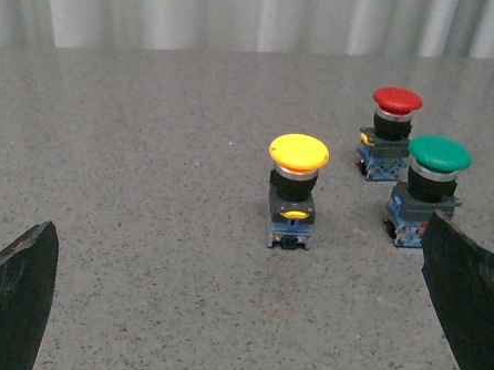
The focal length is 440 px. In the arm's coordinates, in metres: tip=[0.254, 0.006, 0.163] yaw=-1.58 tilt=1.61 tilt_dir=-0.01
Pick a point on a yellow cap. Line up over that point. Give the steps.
Yellow cap: pixel (297, 152)
Going straight down, the gripper lands: below the picture
Error right in the picture ≈ 0.060 m
Error up in the picture ≈ 0.171 m
Picture right, in the arm's axes = (cos(yaw), sin(yaw)) = (cos(-1.58), sin(-1.58)) = (-0.009, -1.000)
Picture up, in the arm's axes = (-sin(yaw), cos(yaw)) = (1.000, -0.009)
Move = error right × picture right + error up × picture up = 0.060 × (-0.009, -1.000) + 0.171 × (1.000, -0.009) = (0.170, -0.062) m
Goal = tip + move = (0.254, 0.006) + (0.170, -0.062) = (0.424, -0.056) m
Length of the move = √(0.170² + (-0.062)²) = 0.181 m
Lined up to begin with (within 0.02 m)? 0.181 ≥ 0.02, so no
